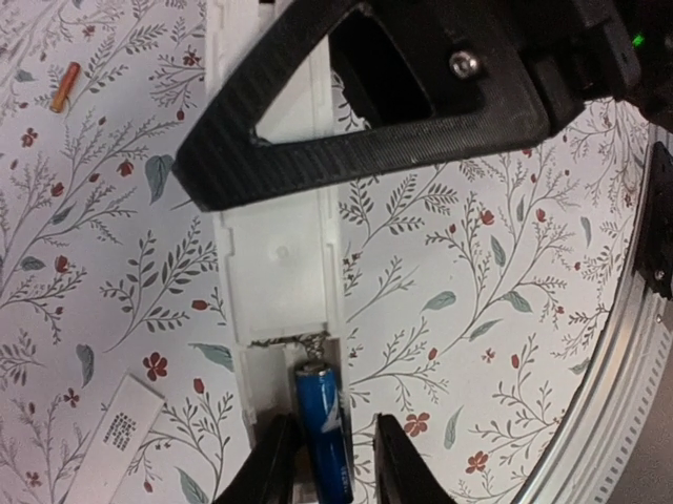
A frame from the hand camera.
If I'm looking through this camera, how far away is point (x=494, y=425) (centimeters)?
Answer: 22.0
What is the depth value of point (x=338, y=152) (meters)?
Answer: 0.071
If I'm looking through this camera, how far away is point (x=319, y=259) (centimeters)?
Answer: 8.1
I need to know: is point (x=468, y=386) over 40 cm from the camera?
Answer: No
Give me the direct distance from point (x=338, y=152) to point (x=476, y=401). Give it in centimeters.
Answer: 22.0
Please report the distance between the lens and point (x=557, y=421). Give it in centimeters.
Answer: 22.9
